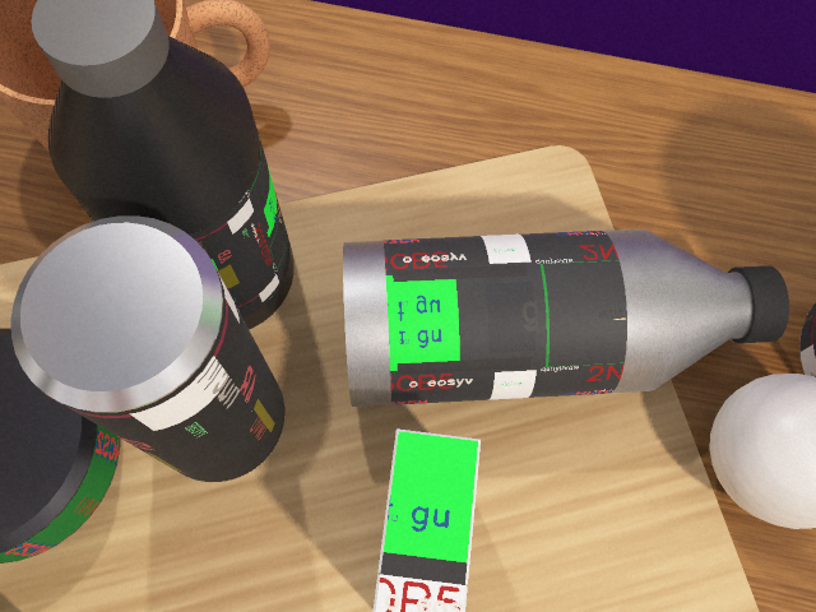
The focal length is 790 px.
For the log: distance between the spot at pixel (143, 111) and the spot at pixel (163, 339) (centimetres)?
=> 6.3
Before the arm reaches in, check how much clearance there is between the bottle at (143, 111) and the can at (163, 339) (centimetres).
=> 0.9
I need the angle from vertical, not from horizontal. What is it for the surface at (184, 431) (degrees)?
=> 0
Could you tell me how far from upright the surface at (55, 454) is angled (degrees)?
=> 90
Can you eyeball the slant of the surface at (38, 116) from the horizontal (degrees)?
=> 88
